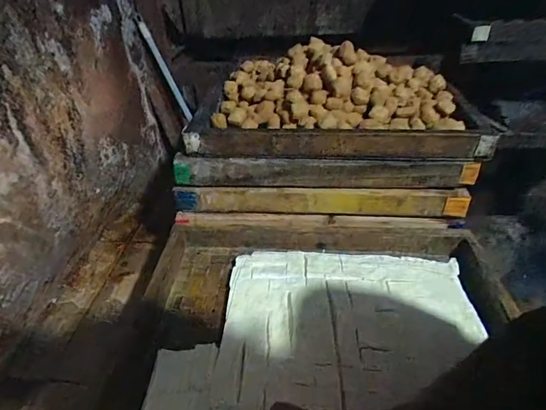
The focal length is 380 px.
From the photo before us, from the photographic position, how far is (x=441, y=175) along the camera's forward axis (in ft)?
2.52

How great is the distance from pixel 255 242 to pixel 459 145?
1.474ft

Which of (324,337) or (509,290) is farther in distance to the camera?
(509,290)

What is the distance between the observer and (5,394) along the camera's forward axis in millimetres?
672

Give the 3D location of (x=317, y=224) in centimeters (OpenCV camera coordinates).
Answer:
(9.4, 4.1, 79.3)

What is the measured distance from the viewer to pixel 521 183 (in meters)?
1.62

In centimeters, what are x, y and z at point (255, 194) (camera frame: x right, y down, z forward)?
(-3.7, -2.1, 79.1)

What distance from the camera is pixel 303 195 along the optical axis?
2.587 ft

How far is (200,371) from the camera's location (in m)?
0.55

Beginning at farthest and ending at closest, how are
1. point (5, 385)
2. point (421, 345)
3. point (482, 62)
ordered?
point (482, 62)
point (5, 385)
point (421, 345)

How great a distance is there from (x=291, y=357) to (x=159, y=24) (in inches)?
62.98

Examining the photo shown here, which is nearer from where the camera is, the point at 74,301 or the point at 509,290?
the point at 509,290

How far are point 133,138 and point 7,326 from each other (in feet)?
2.54

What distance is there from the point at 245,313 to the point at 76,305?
0.46m

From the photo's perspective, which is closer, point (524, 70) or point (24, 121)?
point (24, 121)

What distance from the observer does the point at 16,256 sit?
77.1cm

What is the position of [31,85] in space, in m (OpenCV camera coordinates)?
(-0.540, -0.266, 0.842)

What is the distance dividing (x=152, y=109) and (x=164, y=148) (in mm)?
155

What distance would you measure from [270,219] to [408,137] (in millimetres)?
320

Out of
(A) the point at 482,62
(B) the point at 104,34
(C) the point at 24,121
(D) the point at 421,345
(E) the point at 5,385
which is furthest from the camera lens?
(A) the point at 482,62

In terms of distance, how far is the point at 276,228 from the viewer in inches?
30.96

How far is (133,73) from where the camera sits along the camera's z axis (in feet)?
4.50

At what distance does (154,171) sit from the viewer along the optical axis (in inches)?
55.33
